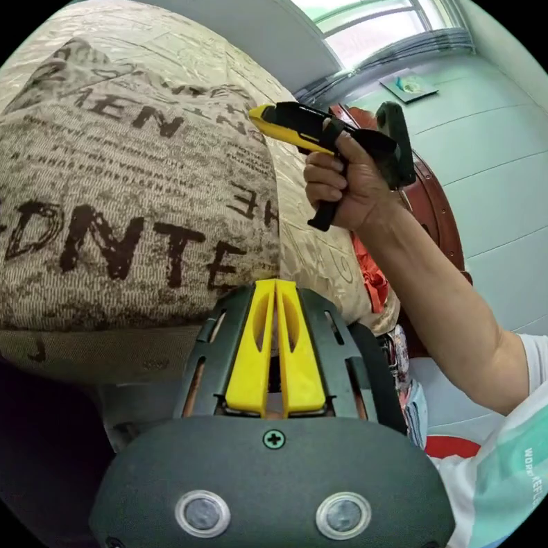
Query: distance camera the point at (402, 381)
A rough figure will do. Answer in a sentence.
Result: Relative to the camera, the point at (402, 381) sits at a depth of 28 inches.
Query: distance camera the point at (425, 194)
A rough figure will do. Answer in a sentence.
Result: Relative to the camera, the point at (425, 194) sits at a depth of 46 inches.
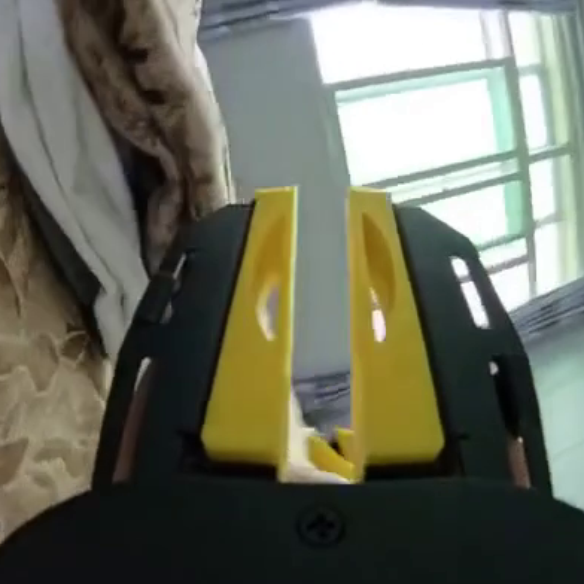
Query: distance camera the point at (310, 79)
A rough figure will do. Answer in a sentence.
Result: Relative to the camera, the point at (310, 79) sits at a depth of 98 inches.
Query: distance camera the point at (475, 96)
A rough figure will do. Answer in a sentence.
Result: Relative to the camera, the point at (475, 96) sits at a depth of 108 inches.
